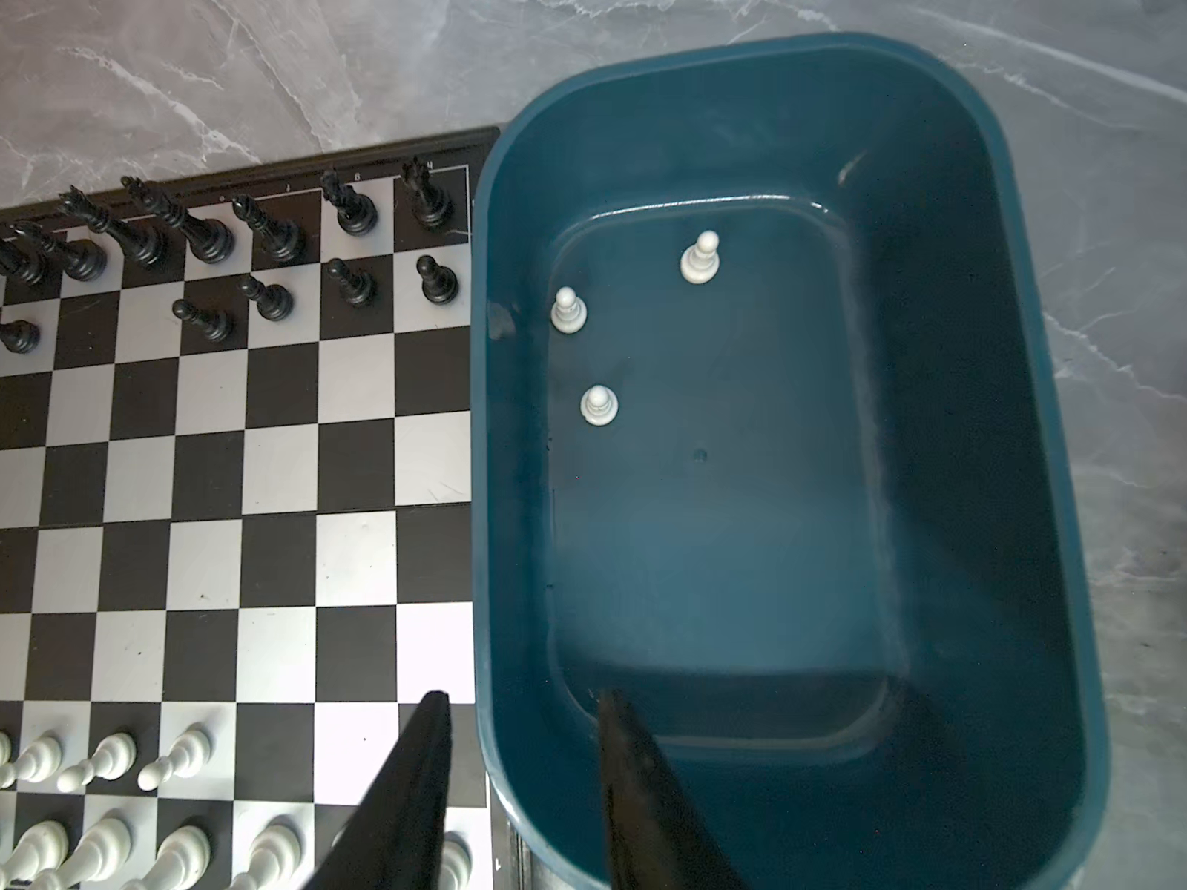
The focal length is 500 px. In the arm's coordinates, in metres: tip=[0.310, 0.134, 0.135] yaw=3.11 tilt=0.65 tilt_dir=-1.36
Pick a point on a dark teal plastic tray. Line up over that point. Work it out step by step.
Dark teal plastic tray: at (789, 554)
Going straight down, the gripper lands at: (569, 606)
Gap right in the image ~ 0.088 m
Gap up in the image ~ 0.020 m
Image right, in the arm's axes = (cos(yaw), sin(yaw)) = (cos(3.11), sin(3.11)) = (-1.000, 0.032)
Image up, in the arm's axes = (-sin(yaw), cos(yaw)) = (-0.032, -1.000)
Move = gap right * image right + gap up * image up = 0.088 * (-1.000, 0.032) + 0.020 * (-0.032, -1.000) = (-0.089, -0.017) m
Goal = tip + move = (0.310, 0.134) + (-0.089, -0.017) = (0.221, 0.117) m
Length of the move = sqrt((-0.089)**2 + (-0.017)**2) = 0.091 m
Already lined up (within 0.02 m)? 0.091 >= 0.02, so no
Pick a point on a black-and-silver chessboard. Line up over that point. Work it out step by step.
Black-and-silver chessboard: at (181, 523)
Going straight down, the gripper lands at: (569, 606)
Gap right in the image ~ -0.172 m
Gap up in the image ~ 0.033 m
Image right, in the arm's axes = (cos(yaw), sin(yaw)) = (cos(3.11), sin(3.11)) = (-1.000, 0.032)
Image up, in the arm's axes = (-sin(yaw), cos(yaw)) = (-0.032, -1.000)
Move = gap right * image right + gap up * image up = -0.172 * (-1.000, 0.032) + 0.033 * (-0.032, -1.000) = (0.171, -0.039) m
Goal = tip + move = (0.310, 0.134) + (0.171, -0.039) = (0.481, 0.095) m
Length of the move = sqrt(0.171**2 + (-0.039)**2) = 0.175 m
Already lined up (within 0.02 m)? 0.175 >= 0.02, so no
